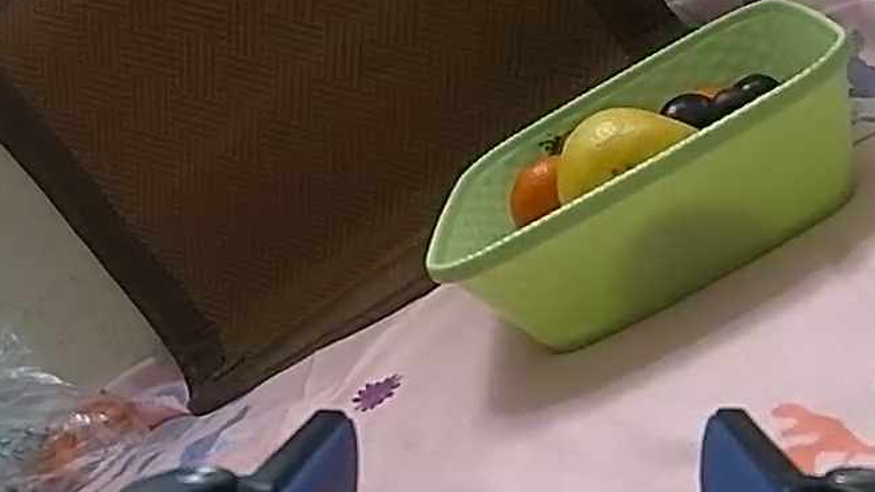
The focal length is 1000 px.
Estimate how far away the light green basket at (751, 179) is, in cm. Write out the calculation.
Actual size ~ 15.1 cm
Edges: (469, 289), (845, 75)
Size in pixels = sqrt((845 - 469)**2 + (289 - 75)**2) = 433 px
Depth = focal length * actual size / size in pixels = 1000 * 15.1 / 433 = 34.9 cm
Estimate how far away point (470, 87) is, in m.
0.597
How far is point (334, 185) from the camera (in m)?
0.612
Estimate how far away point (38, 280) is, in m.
0.643
